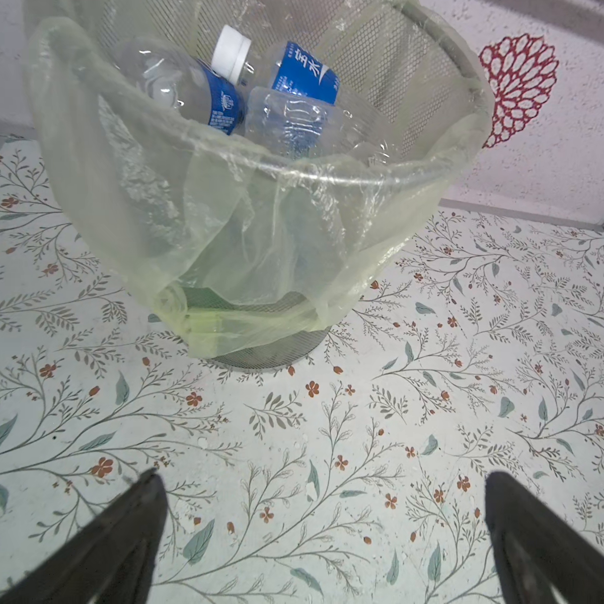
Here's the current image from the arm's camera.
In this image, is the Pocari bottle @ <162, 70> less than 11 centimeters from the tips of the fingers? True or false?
False
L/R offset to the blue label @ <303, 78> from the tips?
Should be 2.3 centimeters left.
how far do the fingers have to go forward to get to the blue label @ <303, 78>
The blue label @ <303, 78>: 23.0 centimeters.
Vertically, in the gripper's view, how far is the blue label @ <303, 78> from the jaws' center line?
11.2 centimeters up in the tool frame.
